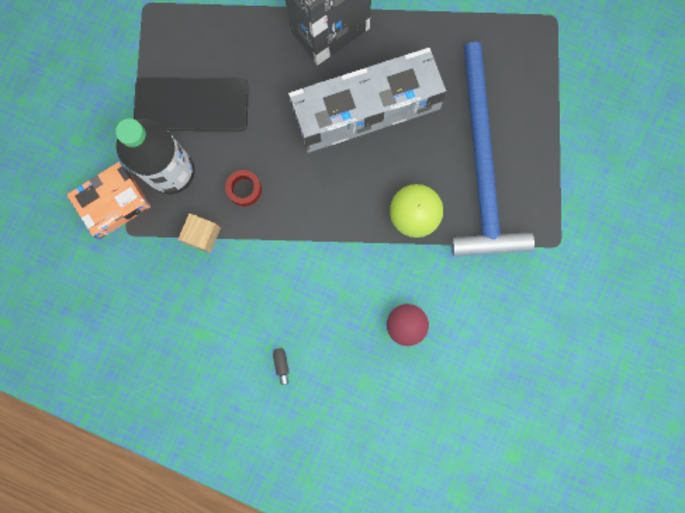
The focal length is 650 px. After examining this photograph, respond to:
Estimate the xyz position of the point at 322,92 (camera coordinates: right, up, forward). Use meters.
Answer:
(-0.026, 0.220, 0.876)

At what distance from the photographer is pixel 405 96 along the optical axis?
34.40 inches

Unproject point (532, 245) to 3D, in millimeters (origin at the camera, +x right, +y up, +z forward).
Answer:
(260, 15, 887)

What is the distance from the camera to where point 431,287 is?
0.91 m

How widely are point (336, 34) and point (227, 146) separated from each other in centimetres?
22.0

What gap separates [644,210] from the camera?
917mm

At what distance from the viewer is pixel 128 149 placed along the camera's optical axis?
783 millimetres

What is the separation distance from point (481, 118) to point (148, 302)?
53.0 cm

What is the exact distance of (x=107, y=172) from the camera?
0.91 m

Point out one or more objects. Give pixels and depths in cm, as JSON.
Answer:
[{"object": "box", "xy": [367, 100], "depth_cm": 87.4}, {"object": "hammer", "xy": [485, 172], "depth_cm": 90.1}, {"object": "ball", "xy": [407, 325], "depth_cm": 84.4}]

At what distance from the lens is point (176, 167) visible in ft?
2.80

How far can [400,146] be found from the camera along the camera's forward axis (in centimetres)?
93.4

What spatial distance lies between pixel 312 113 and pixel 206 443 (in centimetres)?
46.5

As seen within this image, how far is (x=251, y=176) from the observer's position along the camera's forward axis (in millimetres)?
912

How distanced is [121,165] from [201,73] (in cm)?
17.7
